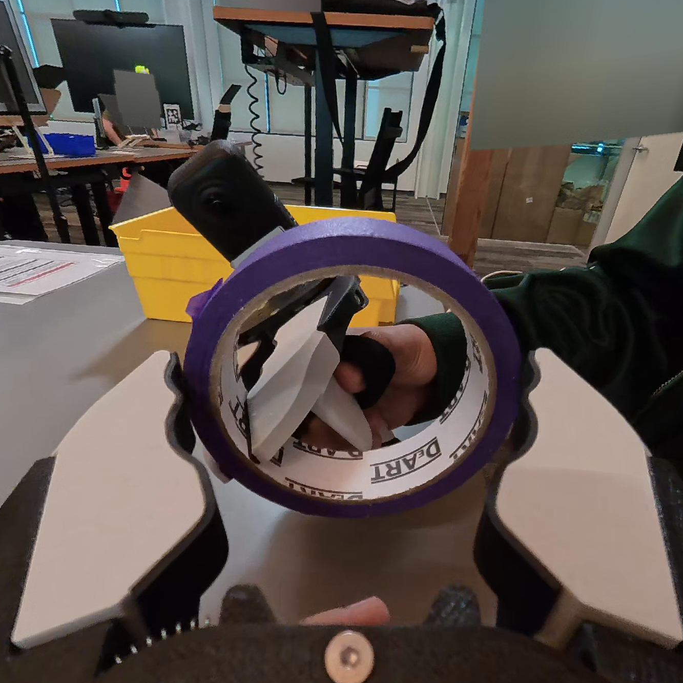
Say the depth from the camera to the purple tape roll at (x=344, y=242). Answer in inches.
The camera is 4.1 inches from the purple tape roll at (x=344, y=242).

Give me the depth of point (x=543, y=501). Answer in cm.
Approximately 7.1 centimeters.

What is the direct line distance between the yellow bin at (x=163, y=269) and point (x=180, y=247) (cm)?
About 3.7 centimeters.

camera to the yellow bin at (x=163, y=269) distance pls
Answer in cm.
About 44.6 centimeters.

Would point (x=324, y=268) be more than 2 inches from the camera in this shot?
yep

